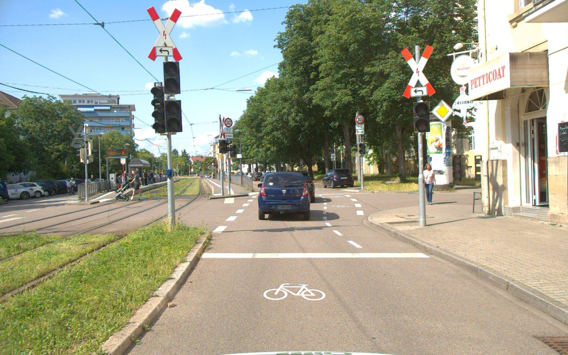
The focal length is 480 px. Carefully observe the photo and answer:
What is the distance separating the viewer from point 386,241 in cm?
1063

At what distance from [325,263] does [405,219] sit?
6.75 metres

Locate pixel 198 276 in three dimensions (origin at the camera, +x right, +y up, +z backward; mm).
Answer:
(-1299, -1404, -6888)

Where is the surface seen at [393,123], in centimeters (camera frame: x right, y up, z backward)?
(775, 360, -3523)

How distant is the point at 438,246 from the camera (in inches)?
362

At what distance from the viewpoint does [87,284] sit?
616 centimetres

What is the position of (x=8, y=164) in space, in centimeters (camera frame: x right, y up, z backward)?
(-2717, 93, -4625)

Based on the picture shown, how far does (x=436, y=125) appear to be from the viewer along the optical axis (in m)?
27.7

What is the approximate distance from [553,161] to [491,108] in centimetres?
332

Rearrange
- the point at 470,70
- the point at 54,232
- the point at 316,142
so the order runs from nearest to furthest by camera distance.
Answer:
the point at 54,232
the point at 470,70
the point at 316,142

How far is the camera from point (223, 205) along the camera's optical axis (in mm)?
21569

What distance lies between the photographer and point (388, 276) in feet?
23.0

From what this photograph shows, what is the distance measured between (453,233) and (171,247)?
6079 millimetres

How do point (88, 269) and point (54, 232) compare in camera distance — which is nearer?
point (88, 269)

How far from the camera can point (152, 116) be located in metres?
11.4

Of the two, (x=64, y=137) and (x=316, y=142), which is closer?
(x=316, y=142)

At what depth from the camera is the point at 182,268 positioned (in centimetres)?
716

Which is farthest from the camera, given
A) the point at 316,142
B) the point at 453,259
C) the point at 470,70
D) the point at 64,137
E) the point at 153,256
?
the point at 64,137

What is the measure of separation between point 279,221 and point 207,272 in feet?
25.3

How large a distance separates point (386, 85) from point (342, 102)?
301 centimetres

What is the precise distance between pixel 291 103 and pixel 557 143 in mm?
31386

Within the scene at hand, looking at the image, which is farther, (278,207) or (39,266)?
(278,207)

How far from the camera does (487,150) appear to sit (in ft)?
46.0
